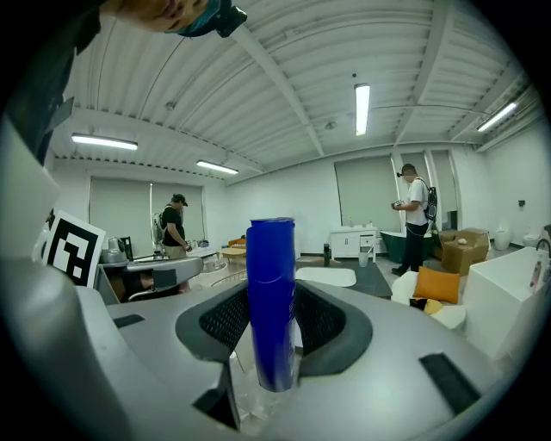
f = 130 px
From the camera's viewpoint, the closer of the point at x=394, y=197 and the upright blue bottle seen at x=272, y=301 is the upright blue bottle seen at x=272, y=301.
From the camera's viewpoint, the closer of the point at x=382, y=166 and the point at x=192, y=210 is the point at x=382, y=166.
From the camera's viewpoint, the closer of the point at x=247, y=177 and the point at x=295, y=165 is the point at x=295, y=165.
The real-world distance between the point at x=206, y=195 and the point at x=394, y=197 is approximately 5.5 m.
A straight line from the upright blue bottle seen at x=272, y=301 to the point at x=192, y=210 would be 4.6 m long.
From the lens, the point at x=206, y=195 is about 4.1 m away.
